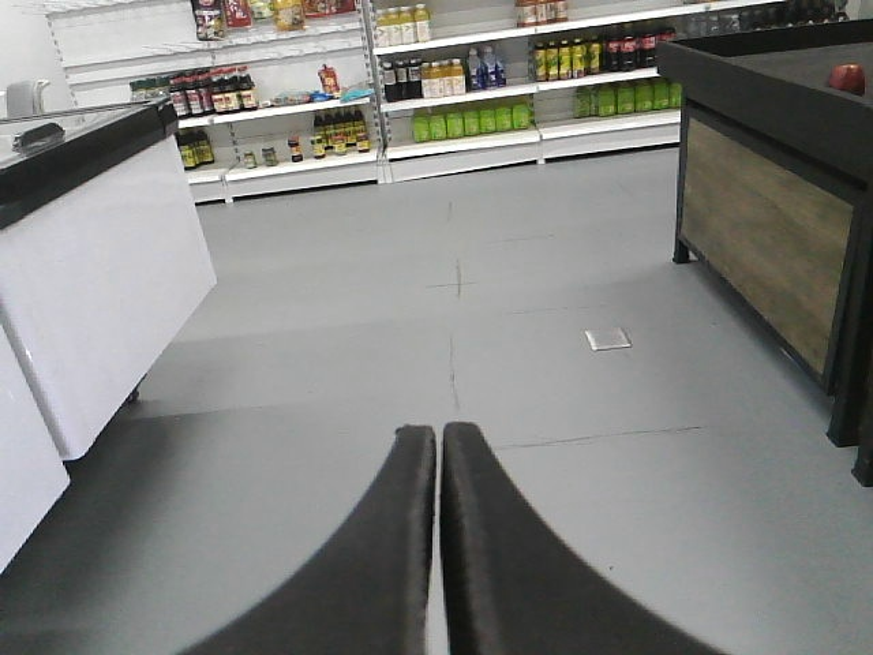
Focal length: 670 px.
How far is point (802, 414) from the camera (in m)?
1.59
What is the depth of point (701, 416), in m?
1.63
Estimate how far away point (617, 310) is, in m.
2.18
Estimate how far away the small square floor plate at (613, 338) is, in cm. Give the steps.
Real size ≈ 11.7 cm
Opposite edges: (589, 341), (628, 337)
Apparent size = √((628 - 589)² + (341 - 337)²) = 39 px
Distance from the camera = focal length × real size / apparent size = 670 × 11.7 / 39 = 201.0 cm
